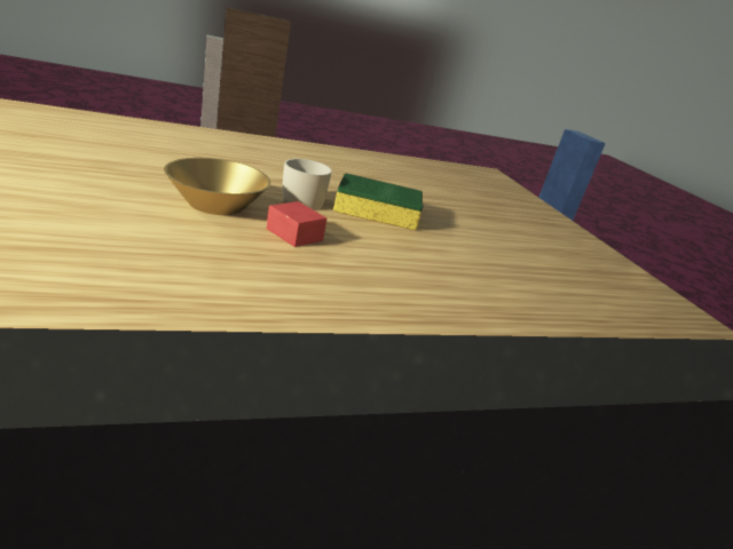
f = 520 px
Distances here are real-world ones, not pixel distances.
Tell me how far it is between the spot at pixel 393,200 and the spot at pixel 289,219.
About 0.151 m
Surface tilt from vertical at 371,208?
About 1°
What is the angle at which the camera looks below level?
About 27°
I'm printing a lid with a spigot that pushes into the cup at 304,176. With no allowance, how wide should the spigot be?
About 0.052 m
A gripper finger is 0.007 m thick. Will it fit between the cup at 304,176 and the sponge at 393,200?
Yes
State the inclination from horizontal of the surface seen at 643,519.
About 90°
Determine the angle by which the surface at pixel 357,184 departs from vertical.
About 90°
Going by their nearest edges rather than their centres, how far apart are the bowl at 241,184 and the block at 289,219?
About 0.020 m
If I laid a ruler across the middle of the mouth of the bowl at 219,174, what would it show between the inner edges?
About 0.105 m
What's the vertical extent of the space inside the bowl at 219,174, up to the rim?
About 0.032 m
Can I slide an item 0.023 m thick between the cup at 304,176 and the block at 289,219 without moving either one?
Yes
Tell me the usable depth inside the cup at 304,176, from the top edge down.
About 0.039 m
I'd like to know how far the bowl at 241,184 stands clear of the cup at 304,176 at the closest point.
About 0.024 m
